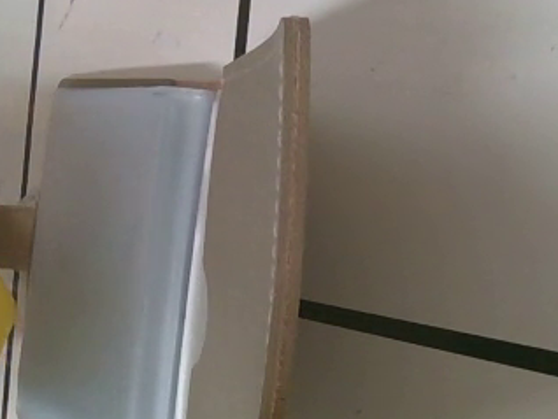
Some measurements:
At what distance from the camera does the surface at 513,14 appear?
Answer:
122mm
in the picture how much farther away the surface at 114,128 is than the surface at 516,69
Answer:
50mm
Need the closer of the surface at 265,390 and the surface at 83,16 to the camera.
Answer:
The surface at 265,390
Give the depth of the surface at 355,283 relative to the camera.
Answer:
141mm
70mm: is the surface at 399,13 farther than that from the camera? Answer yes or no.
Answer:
Yes
